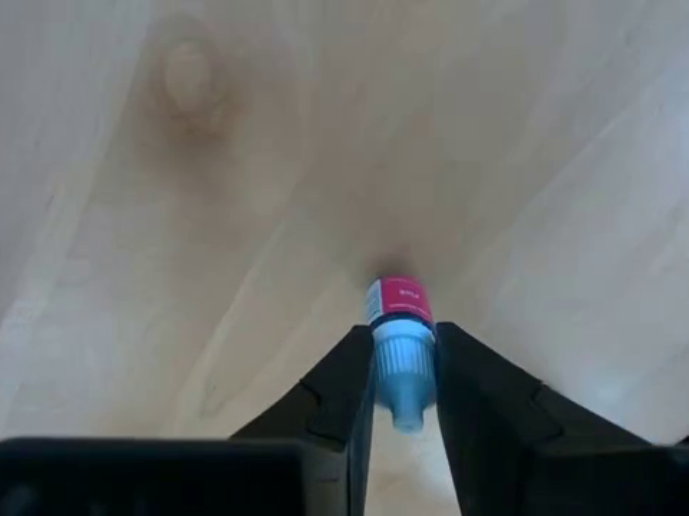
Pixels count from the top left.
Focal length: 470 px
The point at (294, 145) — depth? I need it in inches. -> Seen from the camera, the point at (294, 145) lies at a depth of 5.0 in.
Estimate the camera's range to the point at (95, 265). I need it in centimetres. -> The z-distance from the camera to the point at (95, 265) is 13.9 cm.
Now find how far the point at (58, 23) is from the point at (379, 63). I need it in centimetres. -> Between the point at (379, 63) and the point at (58, 23), the distance is 7.7 cm.
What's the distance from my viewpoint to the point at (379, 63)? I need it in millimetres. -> Relative to the camera, the point at (379, 63) sits at a depth of 118 mm.
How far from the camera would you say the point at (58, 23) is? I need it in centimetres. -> The point at (58, 23) appears at a camera distance of 10.9 cm.
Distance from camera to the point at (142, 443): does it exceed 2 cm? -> Yes
